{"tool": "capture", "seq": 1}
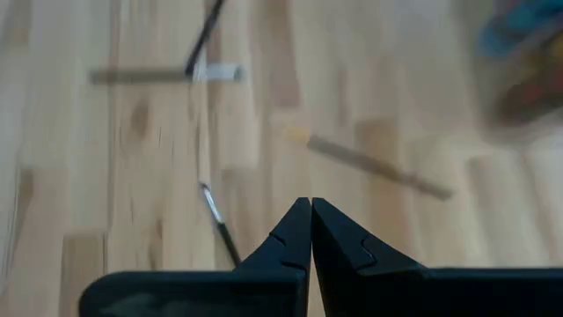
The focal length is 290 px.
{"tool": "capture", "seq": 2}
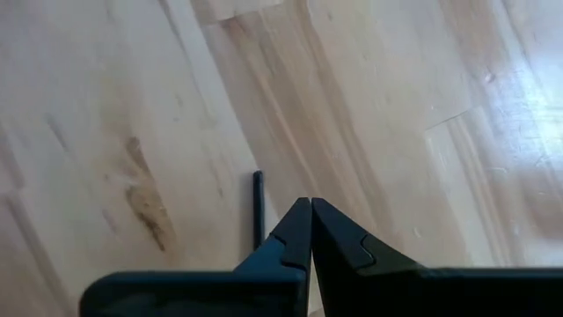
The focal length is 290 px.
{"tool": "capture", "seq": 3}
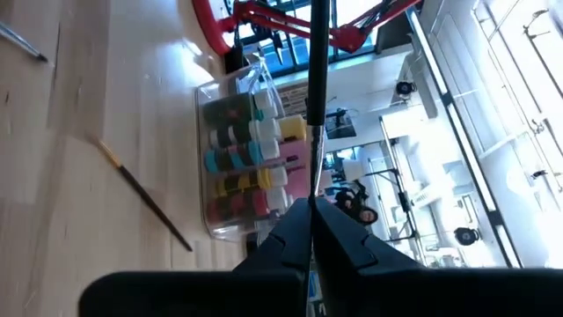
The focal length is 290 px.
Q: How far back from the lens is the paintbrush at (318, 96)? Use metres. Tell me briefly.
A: Roughly 0.088 m from the viewpoint.
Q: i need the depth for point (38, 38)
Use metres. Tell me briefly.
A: Estimated at 0.182 m.
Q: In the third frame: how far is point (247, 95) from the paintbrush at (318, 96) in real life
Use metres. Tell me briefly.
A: Somewhere around 0.353 m.
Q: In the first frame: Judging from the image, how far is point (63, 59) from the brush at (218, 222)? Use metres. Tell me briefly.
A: 0.230 m or so.
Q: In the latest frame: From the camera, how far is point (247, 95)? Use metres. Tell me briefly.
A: 0.425 m.
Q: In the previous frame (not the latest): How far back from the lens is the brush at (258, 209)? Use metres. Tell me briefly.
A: It's 0.131 m away.
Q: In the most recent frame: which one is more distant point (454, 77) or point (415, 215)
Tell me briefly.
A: That's point (415, 215).
